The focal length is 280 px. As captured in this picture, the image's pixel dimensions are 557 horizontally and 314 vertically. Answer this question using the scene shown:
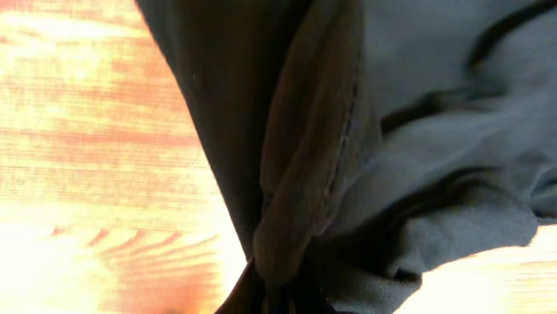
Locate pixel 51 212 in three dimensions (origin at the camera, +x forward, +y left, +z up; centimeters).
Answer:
(22.4, 18.2, -4.4)

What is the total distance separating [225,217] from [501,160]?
20.8 cm

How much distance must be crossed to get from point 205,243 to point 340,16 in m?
0.199

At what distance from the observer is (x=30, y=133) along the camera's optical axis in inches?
7.43

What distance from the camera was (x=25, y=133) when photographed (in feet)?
0.620

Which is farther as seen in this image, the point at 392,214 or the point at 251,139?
the point at 392,214

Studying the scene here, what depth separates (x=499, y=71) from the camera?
0.168m

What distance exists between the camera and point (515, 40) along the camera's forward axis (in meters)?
0.159

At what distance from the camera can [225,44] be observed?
0.158 m

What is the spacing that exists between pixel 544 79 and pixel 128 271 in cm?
34.9

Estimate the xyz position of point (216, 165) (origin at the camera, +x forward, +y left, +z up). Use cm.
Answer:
(18.9, 4.2, -0.5)

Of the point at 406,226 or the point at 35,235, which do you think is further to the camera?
the point at 35,235

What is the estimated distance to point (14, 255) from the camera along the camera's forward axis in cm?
25.0

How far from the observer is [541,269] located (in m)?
0.253

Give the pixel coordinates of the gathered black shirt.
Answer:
[314,174]

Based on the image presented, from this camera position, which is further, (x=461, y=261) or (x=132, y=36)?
(x=461, y=261)

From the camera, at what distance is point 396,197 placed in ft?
0.690

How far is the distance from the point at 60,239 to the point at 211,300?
14.6cm
